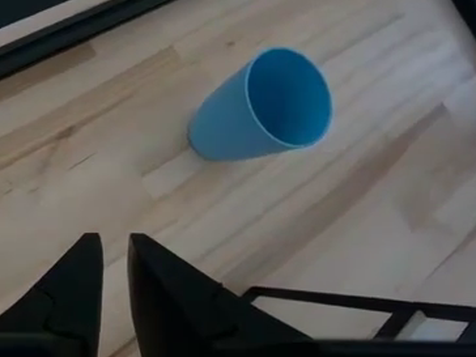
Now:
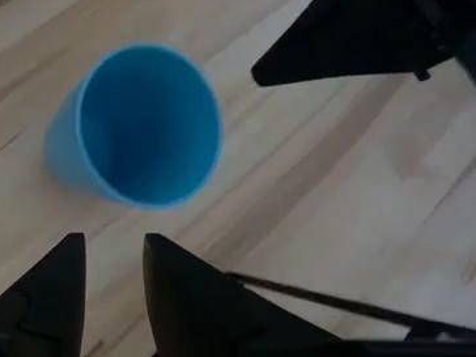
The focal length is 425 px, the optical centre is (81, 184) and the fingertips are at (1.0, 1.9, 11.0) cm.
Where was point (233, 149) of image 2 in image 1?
[256, 188]
